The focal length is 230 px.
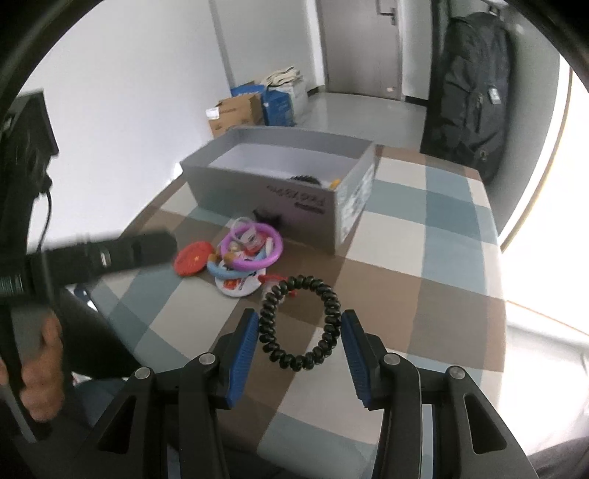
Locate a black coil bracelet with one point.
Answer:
(299,324)

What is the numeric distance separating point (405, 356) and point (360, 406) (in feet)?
0.145

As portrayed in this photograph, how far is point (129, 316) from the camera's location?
6.55 inches

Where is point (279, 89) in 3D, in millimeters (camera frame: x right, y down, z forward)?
(-139, -1083, 1182)

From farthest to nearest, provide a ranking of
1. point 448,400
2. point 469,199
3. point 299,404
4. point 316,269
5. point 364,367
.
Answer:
point 469,199
point 316,269
point 299,404
point 364,367
point 448,400

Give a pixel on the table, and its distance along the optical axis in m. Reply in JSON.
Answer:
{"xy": [434, 258], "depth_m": 0.171}

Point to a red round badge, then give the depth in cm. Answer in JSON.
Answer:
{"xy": [192, 258], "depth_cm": 19.4}

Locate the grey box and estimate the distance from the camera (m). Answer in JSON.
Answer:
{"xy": [280, 192], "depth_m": 0.164}

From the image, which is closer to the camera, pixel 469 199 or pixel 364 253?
pixel 364 253

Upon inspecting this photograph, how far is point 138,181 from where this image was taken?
2.740ft

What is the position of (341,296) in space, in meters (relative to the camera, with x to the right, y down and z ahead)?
(0.030, 0.029, 0.163)

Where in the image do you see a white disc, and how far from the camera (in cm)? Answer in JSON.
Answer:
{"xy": [237, 286], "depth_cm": 17.2}

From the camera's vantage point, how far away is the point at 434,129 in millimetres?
390

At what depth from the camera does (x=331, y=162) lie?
22.9 centimetres

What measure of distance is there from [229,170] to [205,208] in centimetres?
9.4

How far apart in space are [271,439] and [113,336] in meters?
0.173

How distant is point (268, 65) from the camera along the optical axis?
127.4 cm

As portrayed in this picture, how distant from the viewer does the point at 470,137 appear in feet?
1.018

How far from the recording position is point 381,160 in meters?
0.278

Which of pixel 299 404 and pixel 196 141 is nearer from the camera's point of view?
pixel 299 404

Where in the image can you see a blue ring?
(221, 272)

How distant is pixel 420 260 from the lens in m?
0.172

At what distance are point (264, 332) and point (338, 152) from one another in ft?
0.618
